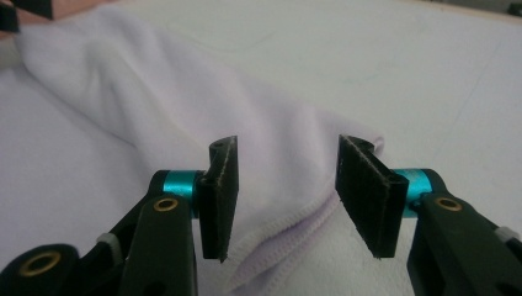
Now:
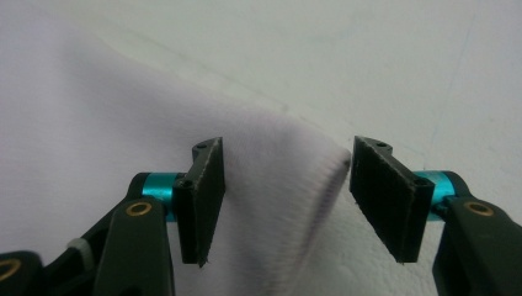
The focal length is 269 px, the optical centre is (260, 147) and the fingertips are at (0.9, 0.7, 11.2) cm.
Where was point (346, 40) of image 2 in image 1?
[373, 82]
